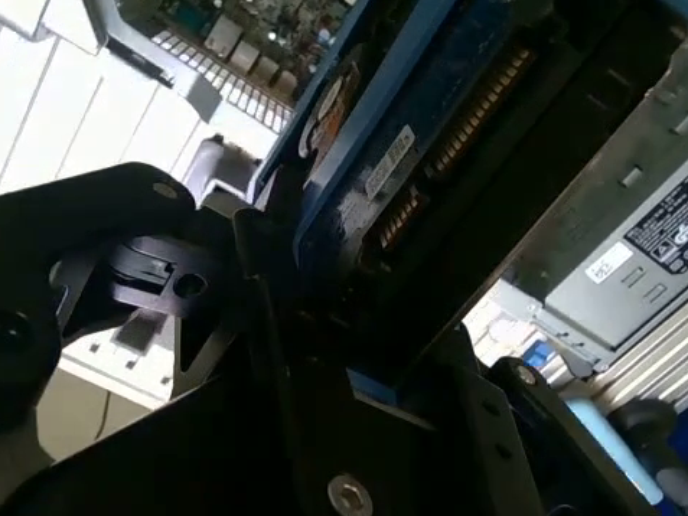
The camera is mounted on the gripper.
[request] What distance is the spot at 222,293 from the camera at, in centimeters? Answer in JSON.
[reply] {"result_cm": 11.4}
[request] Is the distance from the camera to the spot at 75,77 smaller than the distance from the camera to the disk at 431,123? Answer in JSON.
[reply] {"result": false}
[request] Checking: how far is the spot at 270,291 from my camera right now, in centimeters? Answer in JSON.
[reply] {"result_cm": 9.9}
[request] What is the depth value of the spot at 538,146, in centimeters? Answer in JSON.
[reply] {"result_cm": 9.5}
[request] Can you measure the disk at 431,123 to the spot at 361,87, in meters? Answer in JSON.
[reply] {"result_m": 0.050}
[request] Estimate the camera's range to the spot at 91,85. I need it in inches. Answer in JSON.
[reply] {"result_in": 17.2}
